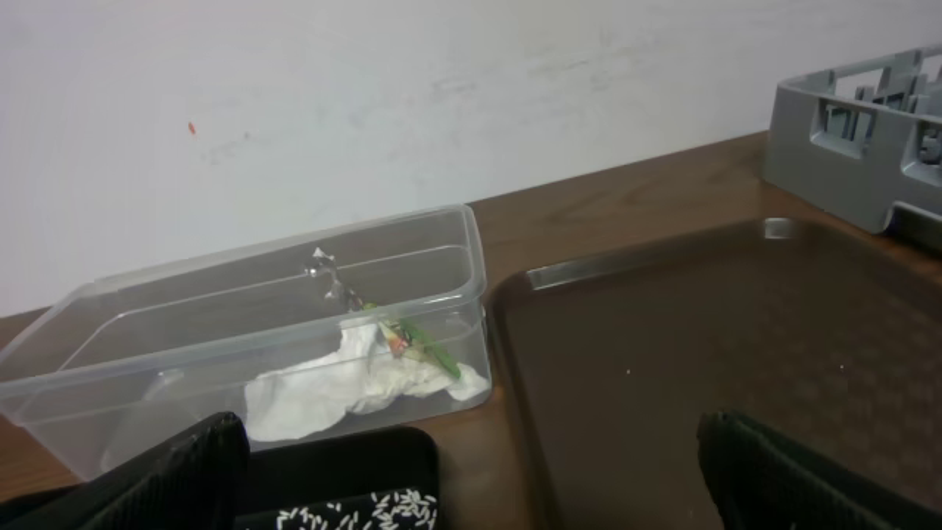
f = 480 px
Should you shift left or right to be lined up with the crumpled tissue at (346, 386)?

Compared with the jaws, the crumpled tissue at (346, 386) is off to the left.

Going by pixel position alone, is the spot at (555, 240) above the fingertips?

Yes.

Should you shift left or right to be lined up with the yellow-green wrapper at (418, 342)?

Compared with the jaws, the yellow-green wrapper at (418, 342) is off to the left.

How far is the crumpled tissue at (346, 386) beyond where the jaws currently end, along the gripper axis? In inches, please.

The crumpled tissue at (346, 386) lies ahead of the gripper tips, along the gripper axis, by 6.8 in.

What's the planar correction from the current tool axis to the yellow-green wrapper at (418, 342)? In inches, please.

The alignment correction needed for the yellow-green wrapper at (418, 342) in gripper coordinates is 1.3 in left and 3.9 in down.

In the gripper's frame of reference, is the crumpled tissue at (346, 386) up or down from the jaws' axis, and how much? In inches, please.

The TCP, moving up or down in the gripper's frame to center on the crumpled tissue at (346, 386), needs to go 5.3 in down.

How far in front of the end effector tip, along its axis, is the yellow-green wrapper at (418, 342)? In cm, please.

The forward distance from the fingertips along the gripper's axis to the yellow-green wrapper at (418, 342) is 17.3 cm.

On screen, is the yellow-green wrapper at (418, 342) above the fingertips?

Yes.

